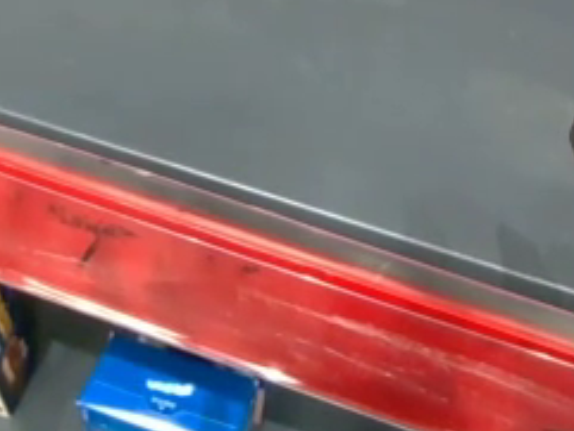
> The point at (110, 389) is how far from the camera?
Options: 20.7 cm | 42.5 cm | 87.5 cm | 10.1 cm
42.5 cm
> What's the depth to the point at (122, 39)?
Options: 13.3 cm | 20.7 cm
20.7 cm
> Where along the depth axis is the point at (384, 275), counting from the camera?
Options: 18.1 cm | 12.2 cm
18.1 cm
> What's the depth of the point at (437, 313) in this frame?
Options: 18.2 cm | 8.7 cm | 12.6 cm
18.2 cm
